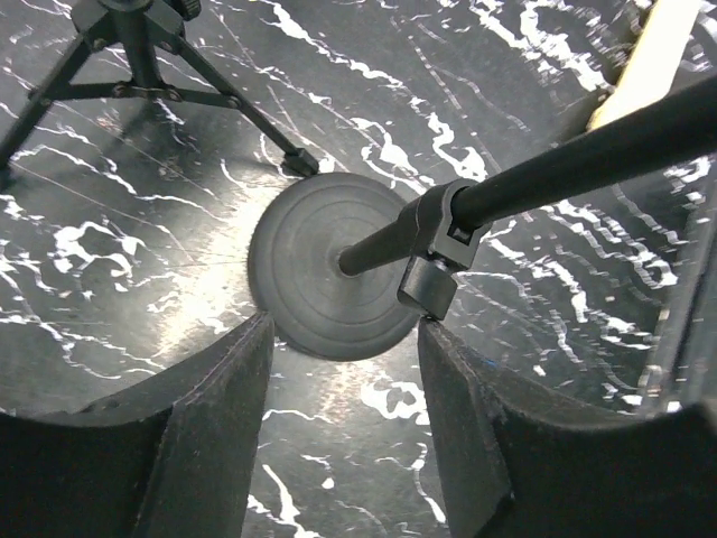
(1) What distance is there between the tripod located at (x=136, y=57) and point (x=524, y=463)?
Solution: 230 millimetres
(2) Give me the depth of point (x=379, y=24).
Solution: 308 millimetres
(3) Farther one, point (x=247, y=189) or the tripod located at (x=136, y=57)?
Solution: Point (x=247, y=189)
